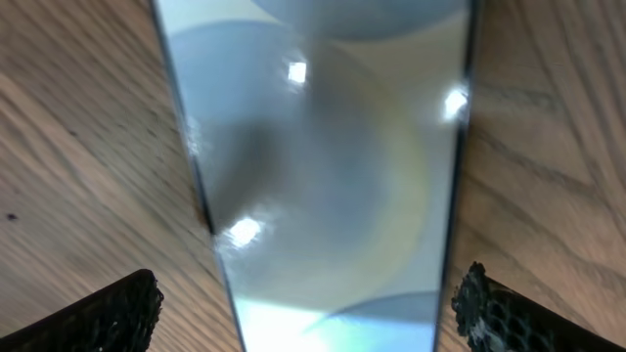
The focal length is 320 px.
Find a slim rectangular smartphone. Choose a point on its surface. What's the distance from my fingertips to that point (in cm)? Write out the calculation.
Where the fingertips would meet: at (310, 289), depth: about 9.5 cm
Slim rectangular smartphone: at (320, 83), depth: about 8.3 cm
Forward = object depth - fingertip depth = 8.3 - 9.5 = -1.2 cm
Right of the fingertips: about 0.3 cm
Down from the fingertips: about -5.8 cm
Total distance = sqrt(forward^2 + right^2 + down^2) = sqrt((-1.2)^2 + 0.3^2 + (-5.8)^2) = 5.9 cm
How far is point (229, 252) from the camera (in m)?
0.108
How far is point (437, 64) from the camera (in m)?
0.082
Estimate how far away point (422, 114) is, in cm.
8.8
